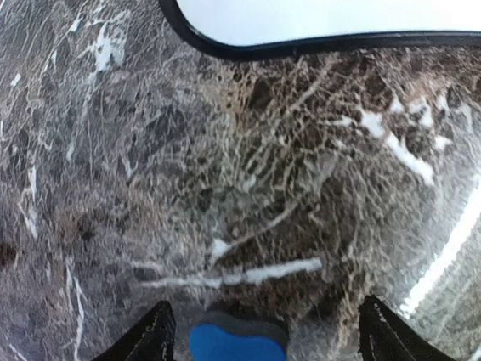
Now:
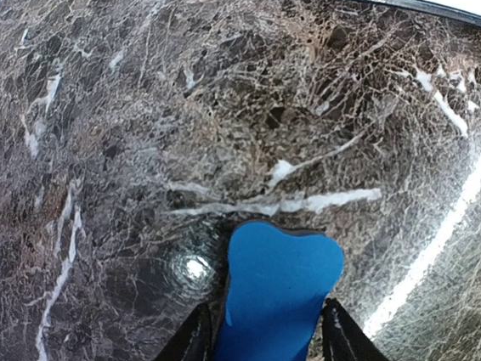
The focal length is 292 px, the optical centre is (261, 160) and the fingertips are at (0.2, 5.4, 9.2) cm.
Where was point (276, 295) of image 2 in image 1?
out of view
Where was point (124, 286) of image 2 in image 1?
[122, 337]
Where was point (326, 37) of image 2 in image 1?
[247, 97]
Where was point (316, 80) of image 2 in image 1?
[240, 152]
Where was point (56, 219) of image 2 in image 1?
[64, 287]
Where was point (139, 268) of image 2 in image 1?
[129, 325]
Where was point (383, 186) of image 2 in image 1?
[323, 255]
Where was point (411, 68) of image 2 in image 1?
[355, 112]
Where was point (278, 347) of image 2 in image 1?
out of view
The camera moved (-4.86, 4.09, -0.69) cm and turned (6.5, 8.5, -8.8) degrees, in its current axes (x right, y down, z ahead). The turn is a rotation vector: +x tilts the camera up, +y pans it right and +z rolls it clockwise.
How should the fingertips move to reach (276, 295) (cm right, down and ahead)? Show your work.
Same point in image 1: out of view, so can't triangulate
Depth ≈ 8.4 cm
Right of the camera ≈ 0.5 cm
Down from the camera ≈ 4.2 cm
Offset = (right, down, depth) - fingertips = (0.5, 4.2, 8.4) - (0.2, 5.4, 9.2) = (0.3, -1.2, -0.8) cm
Between the fingers? maybe
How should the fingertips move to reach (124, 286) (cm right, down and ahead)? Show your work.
Same point in image 1: (122, 337)
Lens distortion: too large to triangulate
Depth ≈ 11.0 cm
Right of the camera ≈ -6.0 cm
Down from the camera ≈ 5.5 cm
Offset = (right, down, depth) - fingertips = (-6.0, 5.5, 11.0) - (0.2, 5.4, 9.2) = (-6.2, 0.1, 1.8) cm
Between the fingers? no
